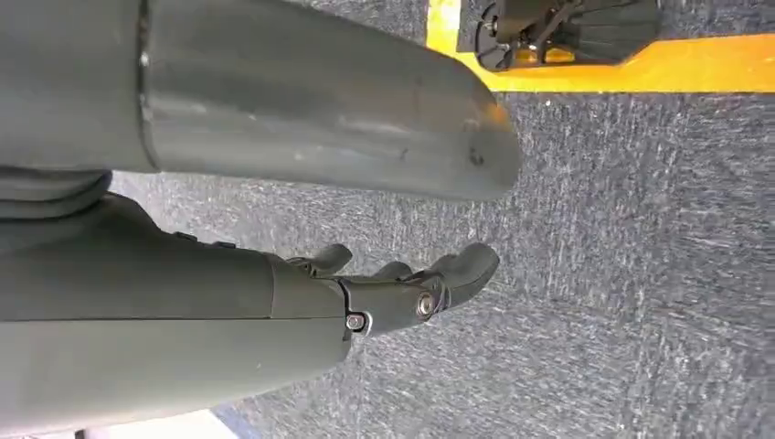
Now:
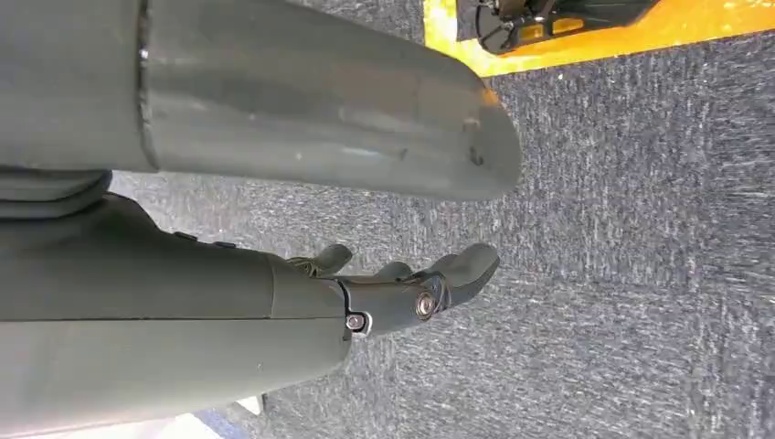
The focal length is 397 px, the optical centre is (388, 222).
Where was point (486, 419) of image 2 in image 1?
[441, 410]
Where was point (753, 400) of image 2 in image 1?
[675, 422]
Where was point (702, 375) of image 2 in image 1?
[635, 395]
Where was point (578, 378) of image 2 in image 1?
[528, 384]
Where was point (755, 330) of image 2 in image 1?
[685, 362]
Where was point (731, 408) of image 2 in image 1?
[655, 427]
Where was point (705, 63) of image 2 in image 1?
[678, 113]
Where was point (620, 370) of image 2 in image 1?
[565, 382]
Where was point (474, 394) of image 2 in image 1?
[433, 386]
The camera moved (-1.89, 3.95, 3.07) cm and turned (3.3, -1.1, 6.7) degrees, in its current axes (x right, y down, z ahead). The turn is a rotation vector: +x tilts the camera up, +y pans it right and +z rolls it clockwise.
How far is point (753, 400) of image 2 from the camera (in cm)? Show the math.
Match in image 1: (675, 422)
Lens distortion: small
With the camera's turn undone = (675, 422) rotated by (-3.3, 1.1, -6.7) degrees = (719, 417)
Parallax in x = 719 - 753 = -34 px
Pixels from centre = 719 - 388 = 331 px
Depth = (focal length * move right - pixels from centre * move ahead) / parallax = (397 * (-1.89) - 331 * 3.07) / (-34) = (-750.33 - 1016.17) / (-34) = -1766.5 / (-34) = 52.0 cm
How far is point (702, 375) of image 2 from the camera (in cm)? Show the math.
Match in image 1: (635, 395)
Lens distortion: small
With the camera's turn undone = (635, 395) rotated by (-3.3, 1.1, -6.7) degrees = (673, 393)
Parallax in x = 673 - 702 = -29 px
Pixels from centre = 673 - 388 = 285 px
Depth = (focal length * move right - pixels from centre * move ahead) / parallax = (397 * (-1.89) - 285 * 3.07) / (-29) = (-750.33 - 874.95) / (-29) = -1625.28 / (-29) = 56.0 cm
